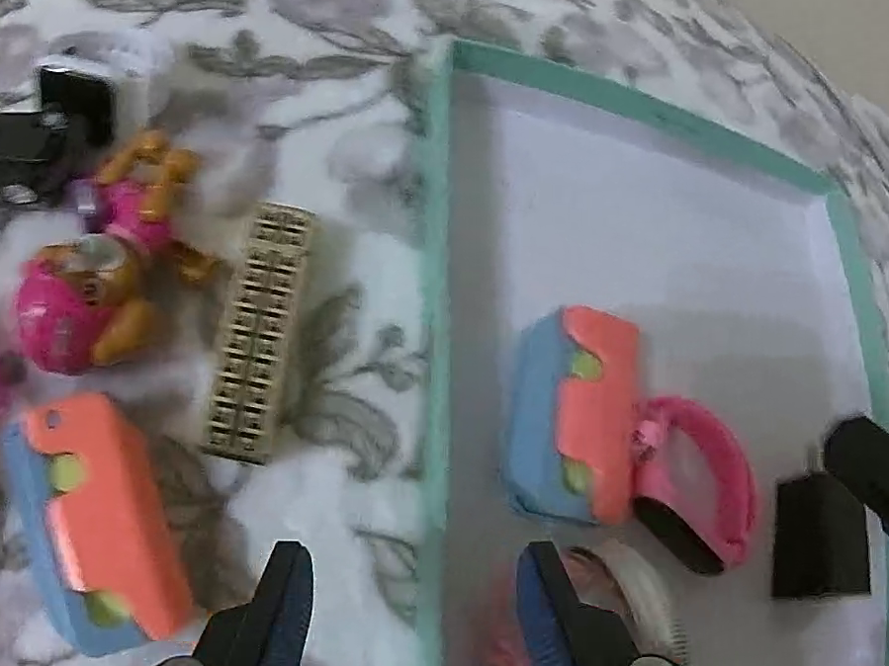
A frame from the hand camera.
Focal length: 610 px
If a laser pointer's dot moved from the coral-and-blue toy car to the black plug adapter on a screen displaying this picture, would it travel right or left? right
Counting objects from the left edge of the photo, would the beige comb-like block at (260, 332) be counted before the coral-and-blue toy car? yes
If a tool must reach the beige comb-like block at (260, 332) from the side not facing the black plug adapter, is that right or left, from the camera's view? left
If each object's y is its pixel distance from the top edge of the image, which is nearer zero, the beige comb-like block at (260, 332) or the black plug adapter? the beige comb-like block
